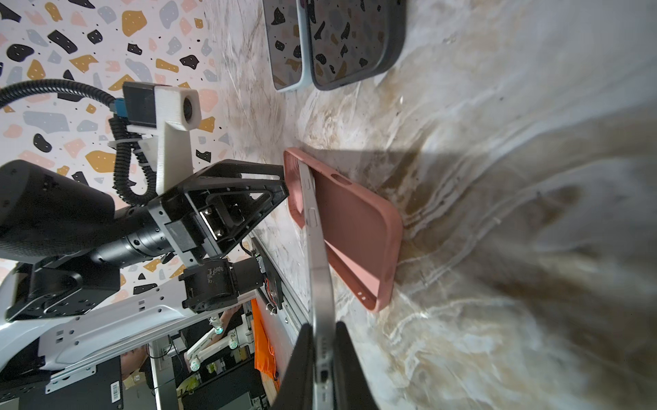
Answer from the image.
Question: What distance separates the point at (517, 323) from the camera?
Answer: 8.2 cm.

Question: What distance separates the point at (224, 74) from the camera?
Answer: 49.3 cm.

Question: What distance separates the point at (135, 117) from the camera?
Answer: 18.5 cm.

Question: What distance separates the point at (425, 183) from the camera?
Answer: 10.4 cm.

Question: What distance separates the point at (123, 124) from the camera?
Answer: 19.6 cm.

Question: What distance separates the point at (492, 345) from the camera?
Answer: 9.2 cm.

